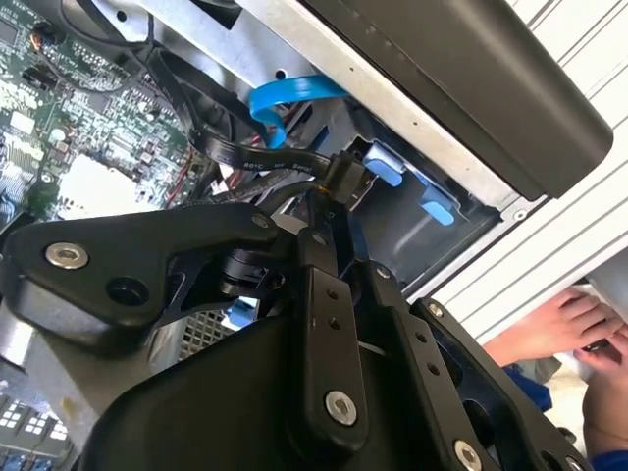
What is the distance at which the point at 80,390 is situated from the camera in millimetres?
62

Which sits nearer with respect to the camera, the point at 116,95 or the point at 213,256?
the point at 213,256

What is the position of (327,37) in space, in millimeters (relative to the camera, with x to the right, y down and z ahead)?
(4, -57, 112)

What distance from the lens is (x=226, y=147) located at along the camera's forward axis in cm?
10.6

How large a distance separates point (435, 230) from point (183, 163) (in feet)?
0.638

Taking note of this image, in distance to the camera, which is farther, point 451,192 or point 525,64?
point 451,192

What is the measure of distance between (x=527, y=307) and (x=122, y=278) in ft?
1.545

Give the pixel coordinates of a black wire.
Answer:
[280,156]

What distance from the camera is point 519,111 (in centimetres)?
12.9

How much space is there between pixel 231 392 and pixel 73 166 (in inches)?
11.15

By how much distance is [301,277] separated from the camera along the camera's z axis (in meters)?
0.098

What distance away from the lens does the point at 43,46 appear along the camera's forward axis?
0.794 feet

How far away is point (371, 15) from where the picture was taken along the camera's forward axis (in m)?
0.109

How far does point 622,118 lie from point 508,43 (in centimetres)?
27.0

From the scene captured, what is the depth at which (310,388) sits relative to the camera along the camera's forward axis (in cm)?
6.7

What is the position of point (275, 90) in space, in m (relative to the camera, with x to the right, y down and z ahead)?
(-0.012, -0.048, 0.130)

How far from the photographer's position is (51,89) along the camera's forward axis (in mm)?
257

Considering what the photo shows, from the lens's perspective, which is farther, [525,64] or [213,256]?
[525,64]
